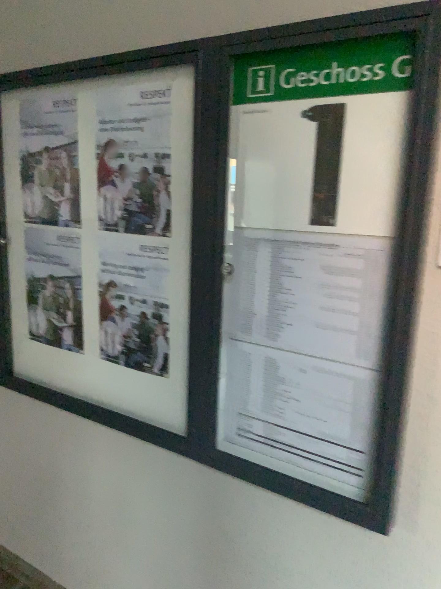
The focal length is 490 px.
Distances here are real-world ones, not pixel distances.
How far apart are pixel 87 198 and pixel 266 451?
95 cm

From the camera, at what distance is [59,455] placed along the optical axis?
73.4 inches

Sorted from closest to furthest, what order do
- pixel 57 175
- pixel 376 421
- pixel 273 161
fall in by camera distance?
pixel 376 421
pixel 273 161
pixel 57 175

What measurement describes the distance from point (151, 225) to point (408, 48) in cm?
80

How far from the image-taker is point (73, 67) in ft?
4.94

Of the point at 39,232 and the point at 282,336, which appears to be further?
the point at 39,232

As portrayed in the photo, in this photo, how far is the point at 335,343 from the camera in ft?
3.88

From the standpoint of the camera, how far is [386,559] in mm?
1183

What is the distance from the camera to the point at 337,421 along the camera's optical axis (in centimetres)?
121

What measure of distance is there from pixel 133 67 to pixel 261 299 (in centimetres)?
75

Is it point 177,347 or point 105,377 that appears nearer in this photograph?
point 177,347

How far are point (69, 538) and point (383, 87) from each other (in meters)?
1.89

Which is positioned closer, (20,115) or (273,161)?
(273,161)

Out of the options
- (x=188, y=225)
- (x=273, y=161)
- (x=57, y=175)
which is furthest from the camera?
(x=57, y=175)

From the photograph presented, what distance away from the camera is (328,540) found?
4.16 feet

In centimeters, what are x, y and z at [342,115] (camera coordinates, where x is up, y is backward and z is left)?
(39, -110, -27)

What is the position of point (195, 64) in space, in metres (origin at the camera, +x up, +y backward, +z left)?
(0.57, -1.25, 0.06)

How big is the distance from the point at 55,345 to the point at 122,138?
30.8 inches

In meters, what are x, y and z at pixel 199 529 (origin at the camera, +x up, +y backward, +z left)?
(-0.75, -1.51, 0.06)

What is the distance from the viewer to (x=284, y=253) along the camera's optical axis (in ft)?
4.01

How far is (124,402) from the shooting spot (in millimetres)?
1625

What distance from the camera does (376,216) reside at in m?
1.08

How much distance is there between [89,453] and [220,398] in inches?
26.1
